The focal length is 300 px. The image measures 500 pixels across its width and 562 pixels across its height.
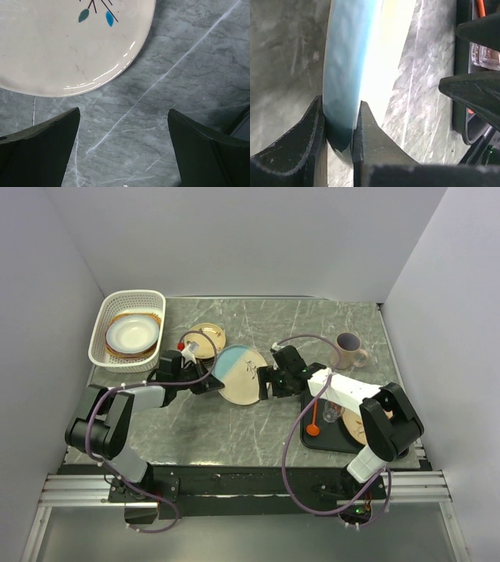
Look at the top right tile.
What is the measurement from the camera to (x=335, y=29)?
0.091 m

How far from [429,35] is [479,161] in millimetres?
305

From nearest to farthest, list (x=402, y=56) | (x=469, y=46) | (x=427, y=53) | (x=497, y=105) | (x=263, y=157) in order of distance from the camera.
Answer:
(x=263, y=157), (x=497, y=105), (x=402, y=56), (x=427, y=53), (x=469, y=46)

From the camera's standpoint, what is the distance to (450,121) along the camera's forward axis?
43.3cm

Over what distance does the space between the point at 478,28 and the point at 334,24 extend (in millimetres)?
253

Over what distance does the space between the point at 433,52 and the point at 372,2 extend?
279 mm

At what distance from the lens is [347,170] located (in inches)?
1.34

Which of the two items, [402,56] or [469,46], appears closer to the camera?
[402,56]

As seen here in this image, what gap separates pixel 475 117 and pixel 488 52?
10.0cm

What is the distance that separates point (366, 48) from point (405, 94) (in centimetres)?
22.7

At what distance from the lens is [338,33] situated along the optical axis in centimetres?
9.1

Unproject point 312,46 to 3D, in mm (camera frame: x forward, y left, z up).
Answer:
(202, 43, 32)

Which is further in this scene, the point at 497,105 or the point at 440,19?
the point at 440,19

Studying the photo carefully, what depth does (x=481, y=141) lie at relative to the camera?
574 mm

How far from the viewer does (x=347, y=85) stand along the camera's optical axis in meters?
0.098

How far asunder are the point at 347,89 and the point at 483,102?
0.173 metres

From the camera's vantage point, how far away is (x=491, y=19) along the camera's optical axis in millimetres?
299

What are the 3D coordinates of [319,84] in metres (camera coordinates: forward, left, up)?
(0.214, 0.040, 0.007)

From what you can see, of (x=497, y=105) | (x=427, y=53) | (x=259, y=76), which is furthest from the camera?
(x=427, y=53)

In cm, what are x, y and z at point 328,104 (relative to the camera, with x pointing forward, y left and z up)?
(10.5, 1.6, -0.4)

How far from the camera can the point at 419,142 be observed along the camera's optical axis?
0.364m

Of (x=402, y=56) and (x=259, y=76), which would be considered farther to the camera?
(x=402, y=56)

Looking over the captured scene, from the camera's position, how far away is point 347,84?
3.86 inches
